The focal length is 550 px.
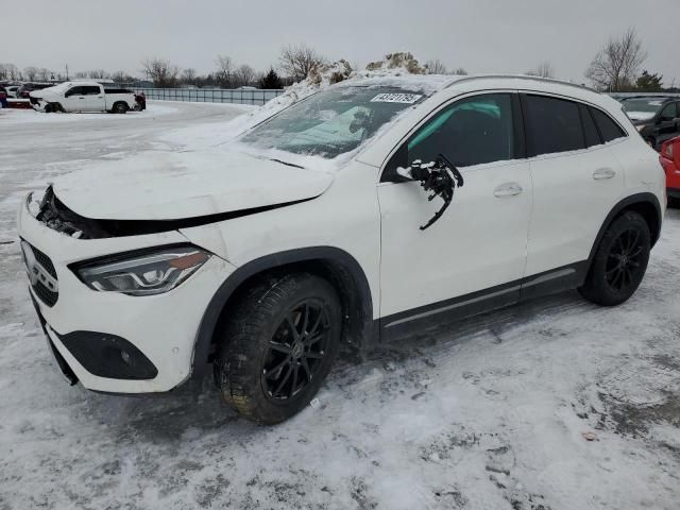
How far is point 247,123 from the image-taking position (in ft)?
60.9

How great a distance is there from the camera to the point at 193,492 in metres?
2.29

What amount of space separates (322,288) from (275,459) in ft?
2.65

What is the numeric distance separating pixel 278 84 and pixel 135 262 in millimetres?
48125

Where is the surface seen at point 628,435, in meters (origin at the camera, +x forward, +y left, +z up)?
(2.74, -1.43, -0.89)

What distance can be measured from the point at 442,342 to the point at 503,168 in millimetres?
1204

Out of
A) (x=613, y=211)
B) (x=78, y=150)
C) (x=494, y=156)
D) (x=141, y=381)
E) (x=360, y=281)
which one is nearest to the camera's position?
(x=141, y=381)

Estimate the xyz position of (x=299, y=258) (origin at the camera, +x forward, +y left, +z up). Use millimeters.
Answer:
(2490, 185, -17)

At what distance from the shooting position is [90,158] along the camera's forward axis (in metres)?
11.9

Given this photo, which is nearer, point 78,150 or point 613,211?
point 613,211

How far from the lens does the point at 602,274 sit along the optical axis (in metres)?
4.10

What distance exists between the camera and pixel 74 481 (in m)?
2.32

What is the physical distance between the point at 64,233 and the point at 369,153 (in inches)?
57.1

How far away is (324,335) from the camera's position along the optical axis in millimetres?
2771

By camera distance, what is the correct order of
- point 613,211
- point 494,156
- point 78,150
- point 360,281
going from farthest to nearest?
1. point 78,150
2. point 613,211
3. point 494,156
4. point 360,281

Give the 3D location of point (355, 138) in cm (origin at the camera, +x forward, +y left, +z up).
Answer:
(296, -8, 63)

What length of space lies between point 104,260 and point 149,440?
95 centimetres

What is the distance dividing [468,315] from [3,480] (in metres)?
2.47

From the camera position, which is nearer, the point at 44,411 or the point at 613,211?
the point at 44,411

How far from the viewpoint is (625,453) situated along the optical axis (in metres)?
2.59

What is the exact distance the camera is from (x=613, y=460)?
2537mm

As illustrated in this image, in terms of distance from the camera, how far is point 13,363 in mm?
3234
